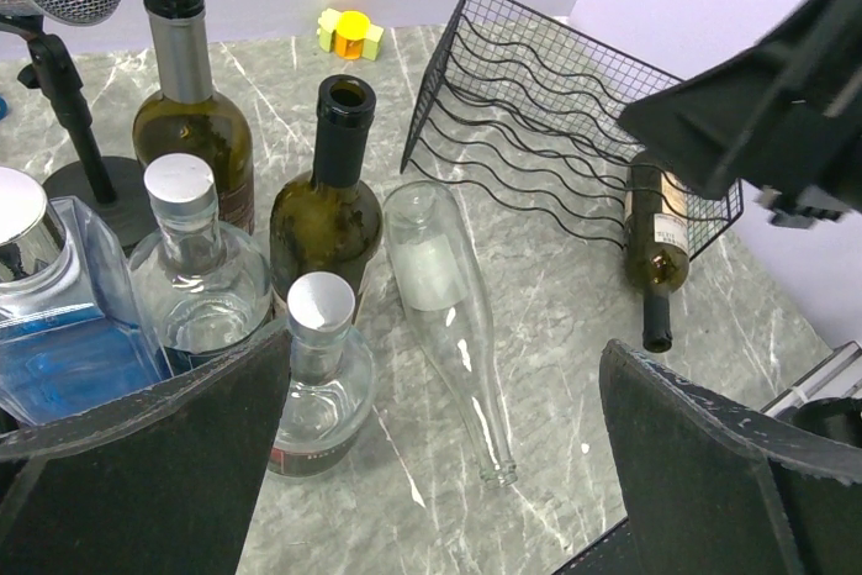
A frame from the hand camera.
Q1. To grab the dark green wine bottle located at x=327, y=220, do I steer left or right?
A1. Left.

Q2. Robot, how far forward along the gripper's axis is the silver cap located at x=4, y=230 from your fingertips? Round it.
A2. About 4 cm.

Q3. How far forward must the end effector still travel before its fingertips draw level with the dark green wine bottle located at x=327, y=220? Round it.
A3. About 16 cm.

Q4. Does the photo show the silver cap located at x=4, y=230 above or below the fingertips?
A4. Above.

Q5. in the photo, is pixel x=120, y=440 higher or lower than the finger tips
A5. Lower.

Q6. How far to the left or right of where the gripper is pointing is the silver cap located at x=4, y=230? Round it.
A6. 14 cm left.

